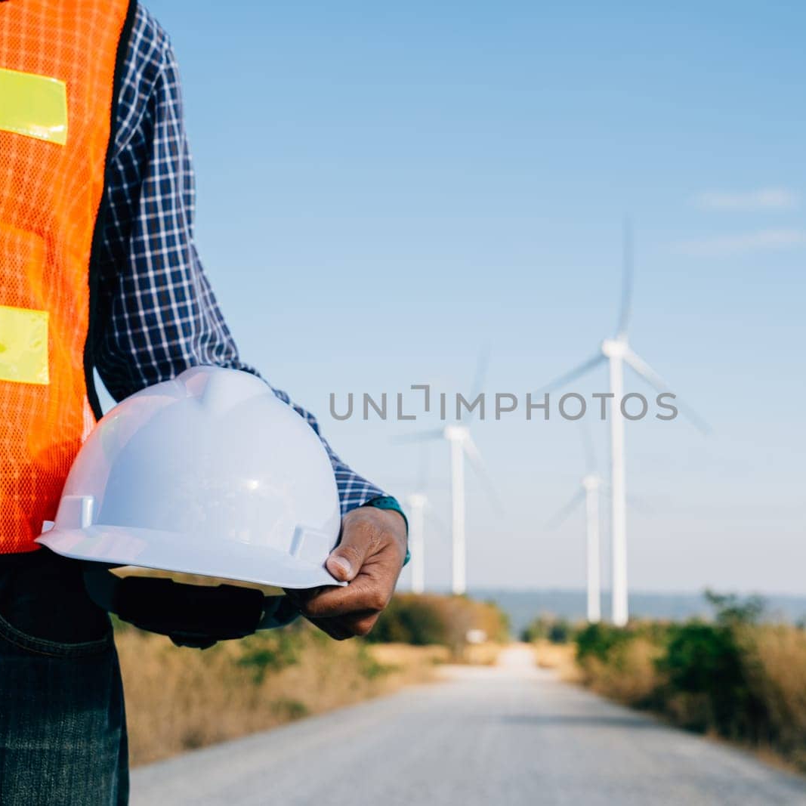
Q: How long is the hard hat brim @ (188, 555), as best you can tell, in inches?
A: 11 inches
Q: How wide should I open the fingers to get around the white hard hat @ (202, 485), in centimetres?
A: 19 centimetres
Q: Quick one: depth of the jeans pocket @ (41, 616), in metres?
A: 1.84 metres
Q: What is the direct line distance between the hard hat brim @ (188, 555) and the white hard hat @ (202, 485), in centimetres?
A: 8 centimetres
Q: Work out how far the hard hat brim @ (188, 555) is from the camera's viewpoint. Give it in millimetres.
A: 1890 millimetres
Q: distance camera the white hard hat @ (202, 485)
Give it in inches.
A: 76 inches
